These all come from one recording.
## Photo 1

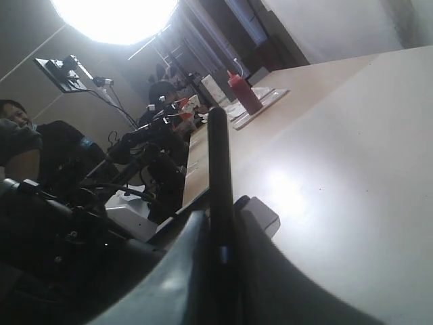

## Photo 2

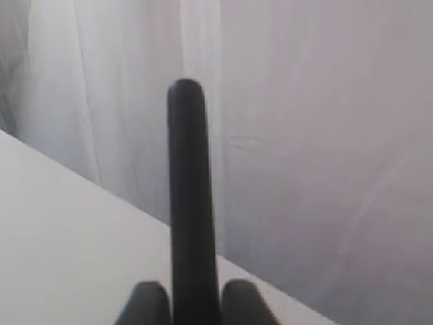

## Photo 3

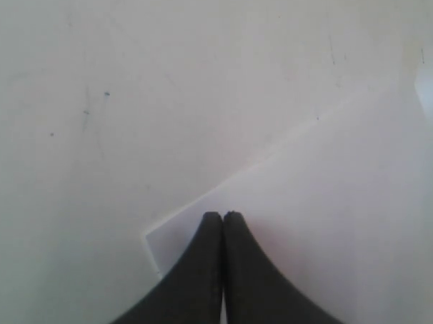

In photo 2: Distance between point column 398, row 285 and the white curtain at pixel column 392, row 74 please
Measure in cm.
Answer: Approx. 21.2 centimeters
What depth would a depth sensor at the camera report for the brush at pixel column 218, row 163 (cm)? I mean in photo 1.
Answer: Approx. 11.9 centimeters
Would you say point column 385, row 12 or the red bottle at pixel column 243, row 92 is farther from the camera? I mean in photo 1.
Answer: The red bottle at pixel column 243, row 92
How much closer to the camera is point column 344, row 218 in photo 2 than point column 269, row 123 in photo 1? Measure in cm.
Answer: 44.0 centimeters
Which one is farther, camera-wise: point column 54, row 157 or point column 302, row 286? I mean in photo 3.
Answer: Point column 302, row 286
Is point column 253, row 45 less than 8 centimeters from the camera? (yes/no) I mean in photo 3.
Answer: No
